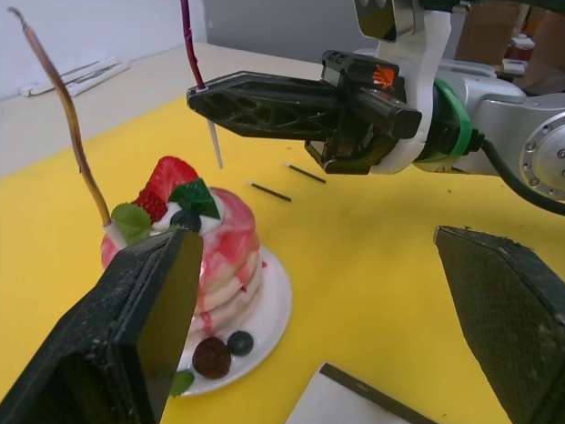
1. Depth of the spot at pixel (346, 260) from the viewer?
0.269 meters.
2. Next: the spot at pixel (365, 109) or the spot at pixel (558, 158), which is closer to the camera?
The spot at pixel (365, 109).
3. Find out if the spot at pixel (214, 265) is farther than 0.14 meters from the camera
Reply YES or NO.
YES.
4. From the camera's point of view, is the spot at pixel (212, 386) more than 0.1 meters away? Reply YES or NO.
YES.
5. Tell me if the spot at pixel (304, 388) is beyond 0.33 meters from the camera. Reply YES or NO.
NO.
